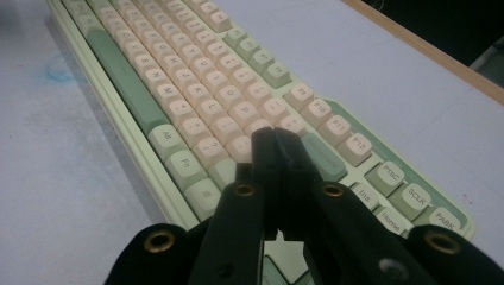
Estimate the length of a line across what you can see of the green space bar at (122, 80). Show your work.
True size: about 1.7 cm
Edge pixels: (115, 85), (135, 73)
Size in the image = sqrt((135 - 115)^2 + (85 - 73)^2) = 23 px
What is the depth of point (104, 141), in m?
0.183
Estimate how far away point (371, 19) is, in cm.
42.7
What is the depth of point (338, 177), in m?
0.162
